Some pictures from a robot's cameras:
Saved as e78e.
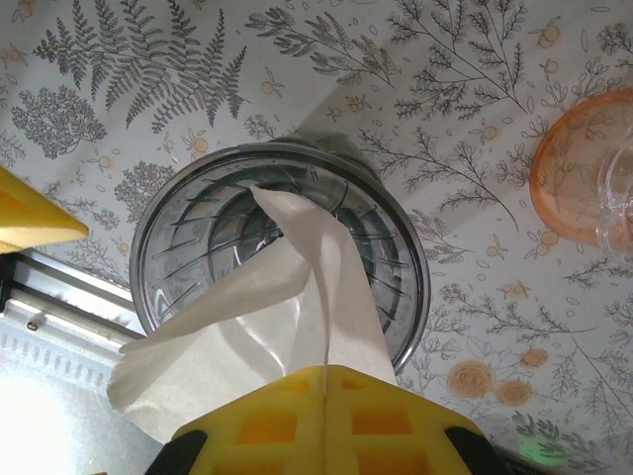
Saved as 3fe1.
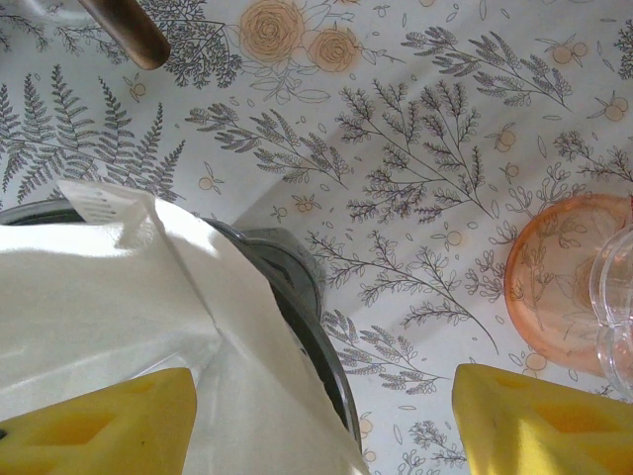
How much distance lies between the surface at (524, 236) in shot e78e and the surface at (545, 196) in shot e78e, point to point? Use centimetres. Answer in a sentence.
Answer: Measured in 3D, the distance from the surface at (524, 236) in shot e78e to the surface at (545, 196) in shot e78e is 3.4 centimetres.
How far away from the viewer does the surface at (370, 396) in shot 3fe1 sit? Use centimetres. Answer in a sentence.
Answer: Measured from the camera, the surface at (370, 396) in shot 3fe1 is 24.7 centimetres away.
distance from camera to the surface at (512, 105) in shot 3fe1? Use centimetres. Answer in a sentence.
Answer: The camera's distance to the surface at (512, 105) in shot 3fe1 comes out to 23.7 centimetres.
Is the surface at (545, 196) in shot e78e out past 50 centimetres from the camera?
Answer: no
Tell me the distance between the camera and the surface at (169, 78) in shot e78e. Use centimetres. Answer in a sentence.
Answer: Measured from the camera, the surface at (169, 78) in shot e78e is 27.9 centimetres away.
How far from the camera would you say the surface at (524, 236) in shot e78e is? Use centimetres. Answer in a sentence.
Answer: The depth of the surface at (524, 236) in shot e78e is 29.2 centimetres.
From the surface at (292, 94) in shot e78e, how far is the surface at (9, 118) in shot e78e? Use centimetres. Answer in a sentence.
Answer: distance from the surface at (292, 94) in shot e78e to the surface at (9, 118) in shot e78e is roughly 22.5 centimetres
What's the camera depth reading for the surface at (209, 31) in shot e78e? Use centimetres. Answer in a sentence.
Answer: The depth of the surface at (209, 31) in shot e78e is 26.6 centimetres.
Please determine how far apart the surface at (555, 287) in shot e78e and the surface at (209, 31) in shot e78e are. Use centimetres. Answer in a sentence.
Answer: The vector from the surface at (555, 287) in shot e78e to the surface at (209, 31) in shot e78e has a length of 32.2 centimetres.
